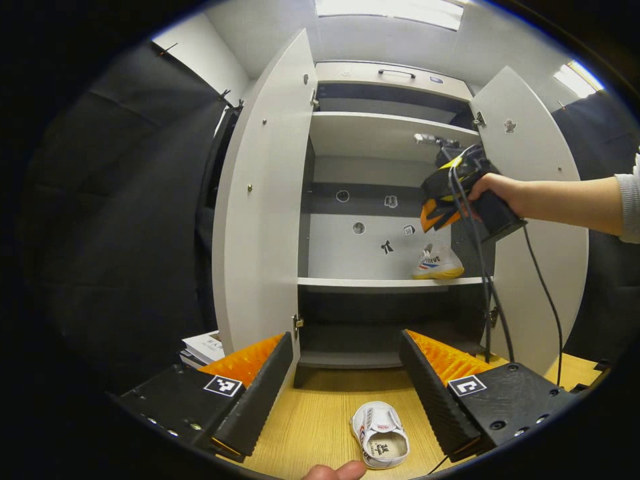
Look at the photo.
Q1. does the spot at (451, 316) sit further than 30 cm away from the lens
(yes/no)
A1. Yes.

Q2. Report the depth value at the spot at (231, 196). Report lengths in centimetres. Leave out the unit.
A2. 17.4

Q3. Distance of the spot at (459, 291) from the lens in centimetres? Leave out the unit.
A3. 50.9

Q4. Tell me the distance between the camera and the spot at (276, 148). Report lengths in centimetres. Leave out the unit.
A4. 26.3

